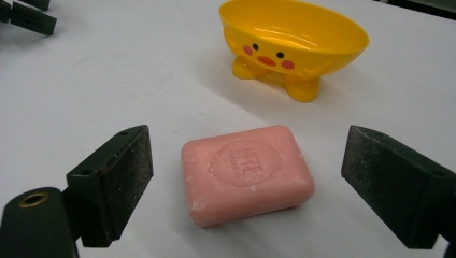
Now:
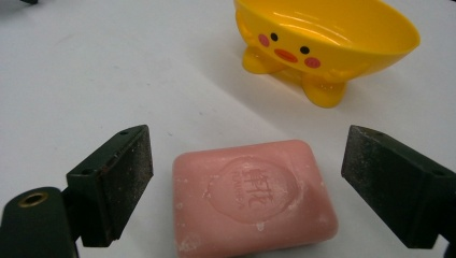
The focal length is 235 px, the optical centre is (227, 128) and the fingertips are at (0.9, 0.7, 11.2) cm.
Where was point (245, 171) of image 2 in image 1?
[239, 150]
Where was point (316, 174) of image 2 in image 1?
[295, 149]
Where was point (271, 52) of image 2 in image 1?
[255, 59]
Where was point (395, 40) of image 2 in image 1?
[351, 42]
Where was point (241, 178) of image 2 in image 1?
[236, 155]
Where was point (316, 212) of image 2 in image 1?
[296, 175]
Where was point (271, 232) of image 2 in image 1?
[262, 192]
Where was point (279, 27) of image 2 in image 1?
[258, 38]
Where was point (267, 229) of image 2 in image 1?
[258, 190]
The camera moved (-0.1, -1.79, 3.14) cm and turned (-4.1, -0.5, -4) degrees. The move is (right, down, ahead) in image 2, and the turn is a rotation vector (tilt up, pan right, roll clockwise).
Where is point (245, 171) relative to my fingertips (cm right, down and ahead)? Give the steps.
Match in image 1: (239, 150)
Lens distortion: small
With the camera's turn undone = (239, 150) rotated by (4.1, 0.5, 4) degrees = (240, 134)
Disparity in y = 134 - 171 = -37 px
Pixels from centre = 134 - 128 = 6 px
Depth = (focal length * move down - pixels from centre * move ahead) / disparity = (235 * (-1.79) - 6 * 3.14) / (-37) = (-420.65 - 18.84) / (-37) = -439.49 / (-37) = 11.9 cm
Right of the camera = (x - centre x) * depth / focal length = (245 - 227) * 11.9 / 235 = 0.9 cm
Down from the camera = (y - centre y) * depth / focal length = (171 - 128) * 11.9 / 235 = 2.2 cm
From the fingertips = (right, down, depth) - fingertips = (0.9, 2.2, 11.9) - (0.9, 0.7, 11.2) = (0.0, 1.5, 0.7) cm
If I closed now, would that point be between the fingertips? maybe
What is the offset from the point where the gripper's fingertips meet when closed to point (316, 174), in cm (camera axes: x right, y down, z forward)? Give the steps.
Match in image 1: (295, 149)
Lens distortion: small
With the camera's turn undone = (295, 149) rotated by (4.1, 0.5, 4) degrees = (296, 137)
Disparity in y = 137 - 174 = -37 px
Pixels from centre = 137 - 128 = 9 px
Depth = (focal length * move down - pixels from centre * move ahead) / disparity = (235 * (-1.79) - 9 * 3.14) / (-37) = (-420.65 - 28.26) / (-37) = -448.91 / (-37) = 12.1 cm
Right of the camera = (x - centre x) * depth / focal length = (316 - 227) * 12.1 / 235 = 4.6 cm
Down from the camera = (y - centre y) * depth / focal length = (174 - 128) * 12.1 / 235 = 2.4 cm
From the fingertips = (right, down, depth) - fingertips = (4.6, 2.4, 12.1) - (0.9, 0.7, 11.2) = (3.7, 1.7, 0.9) cm
If I closed now, would that point be between the fingertips? no
